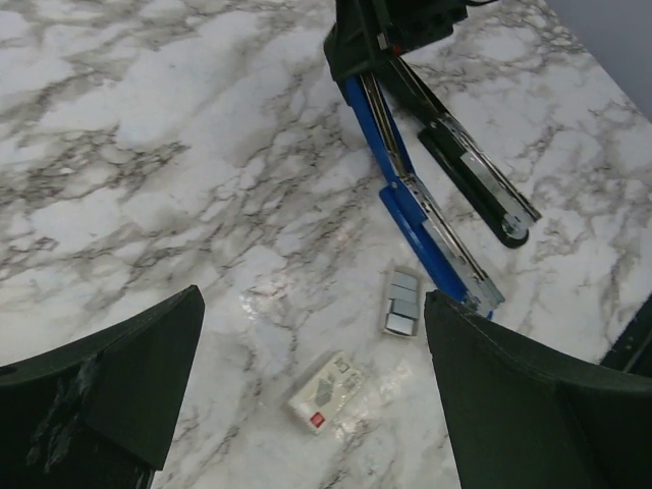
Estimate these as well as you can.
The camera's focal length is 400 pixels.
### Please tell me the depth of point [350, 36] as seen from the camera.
30.6 centimetres

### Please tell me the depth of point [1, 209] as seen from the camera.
27.4 centimetres

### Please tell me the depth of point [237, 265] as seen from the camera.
31.0 centimetres

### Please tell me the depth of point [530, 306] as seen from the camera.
38.0 centimetres

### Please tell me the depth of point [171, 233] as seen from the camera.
30.3 centimetres

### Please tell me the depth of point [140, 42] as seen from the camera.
34.9 centimetres

